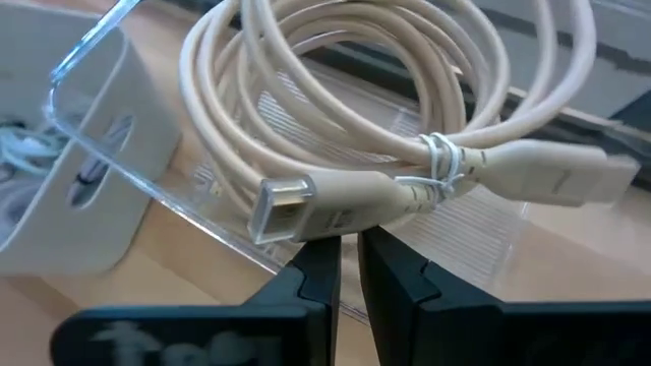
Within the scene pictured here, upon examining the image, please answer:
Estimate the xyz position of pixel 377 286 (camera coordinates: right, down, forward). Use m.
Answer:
(0.014, 0.028, 0.088)

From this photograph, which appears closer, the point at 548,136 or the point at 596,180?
the point at 596,180

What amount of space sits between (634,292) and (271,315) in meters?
0.237

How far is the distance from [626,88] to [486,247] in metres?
0.157

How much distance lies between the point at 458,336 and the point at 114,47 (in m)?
0.212

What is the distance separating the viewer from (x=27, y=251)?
0.454ft

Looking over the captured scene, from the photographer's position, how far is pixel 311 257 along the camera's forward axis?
7.9cm

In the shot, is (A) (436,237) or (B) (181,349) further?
(A) (436,237)

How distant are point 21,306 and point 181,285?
0.100 m

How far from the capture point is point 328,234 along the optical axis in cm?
8.9

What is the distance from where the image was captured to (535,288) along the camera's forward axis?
18.7 centimetres

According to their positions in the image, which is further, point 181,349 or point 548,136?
point 548,136

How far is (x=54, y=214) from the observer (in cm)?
14.5

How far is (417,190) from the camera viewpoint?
0.100 metres

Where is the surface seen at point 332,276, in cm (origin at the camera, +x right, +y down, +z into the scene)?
(0.2, 2.0, 7.0)

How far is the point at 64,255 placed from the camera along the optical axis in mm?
160

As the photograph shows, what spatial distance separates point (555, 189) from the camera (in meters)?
0.108
